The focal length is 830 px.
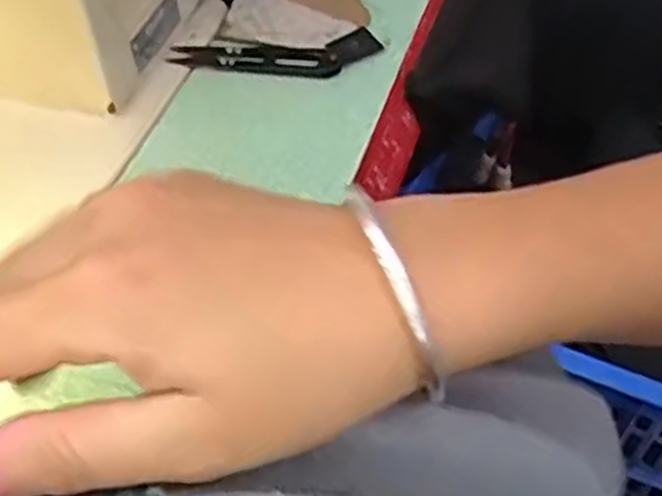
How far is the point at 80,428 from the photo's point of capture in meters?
0.176

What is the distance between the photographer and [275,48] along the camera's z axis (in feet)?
1.548

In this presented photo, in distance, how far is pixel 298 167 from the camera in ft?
1.383

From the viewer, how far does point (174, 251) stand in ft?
0.572

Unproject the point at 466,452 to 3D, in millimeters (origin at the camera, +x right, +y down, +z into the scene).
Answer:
(36, 54, 220)

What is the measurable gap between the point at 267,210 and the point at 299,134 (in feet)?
0.802

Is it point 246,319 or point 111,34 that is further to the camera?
point 111,34

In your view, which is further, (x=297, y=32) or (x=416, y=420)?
(x=297, y=32)

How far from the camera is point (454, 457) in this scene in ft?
0.720

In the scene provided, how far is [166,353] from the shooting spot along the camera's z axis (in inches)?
6.77

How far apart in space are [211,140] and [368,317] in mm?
269

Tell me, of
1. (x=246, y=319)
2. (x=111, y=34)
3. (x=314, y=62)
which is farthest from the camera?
(x=314, y=62)

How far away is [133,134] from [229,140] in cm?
5.3

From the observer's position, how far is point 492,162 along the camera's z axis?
62.8cm

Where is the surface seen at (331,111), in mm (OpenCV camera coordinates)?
(0, -74, 444)

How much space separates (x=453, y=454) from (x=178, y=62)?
32.3 centimetres

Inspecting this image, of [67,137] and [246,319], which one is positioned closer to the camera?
[246,319]

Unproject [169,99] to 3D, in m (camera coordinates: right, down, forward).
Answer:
(-0.090, -0.083, 0.455)

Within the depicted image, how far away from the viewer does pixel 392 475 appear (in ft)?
0.703

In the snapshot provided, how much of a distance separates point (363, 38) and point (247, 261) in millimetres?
321

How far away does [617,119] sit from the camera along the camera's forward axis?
0.713 meters

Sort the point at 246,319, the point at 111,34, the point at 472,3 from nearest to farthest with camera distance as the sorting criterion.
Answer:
the point at 246,319 < the point at 111,34 < the point at 472,3

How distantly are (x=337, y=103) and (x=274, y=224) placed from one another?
266 mm
